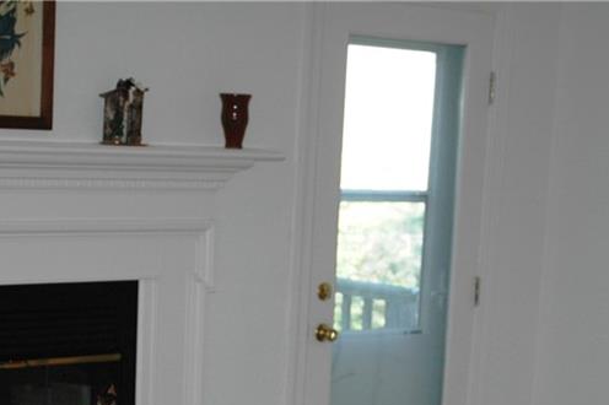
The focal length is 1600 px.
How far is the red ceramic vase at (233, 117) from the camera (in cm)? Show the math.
Edge pixels: (235, 92), (233, 149)
Real size ≈ 17.8 cm
Size in pixels = √((235 - 233)² + (149 - 92)²) = 57 px
Distance = focal length × real size / size in pixels = 1600 × 17.8 / 57 = 499.6 cm
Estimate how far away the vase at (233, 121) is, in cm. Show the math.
Edge pixels: (235, 92), (233, 149)
Real size ≈ 17.8 cm
Size in pixels = √((235 - 233)² + (149 - 92)²) = 57 px
Distance = focal length × real size / size in pixels = 1600 × 17.8 / 57 = 499.6 cm
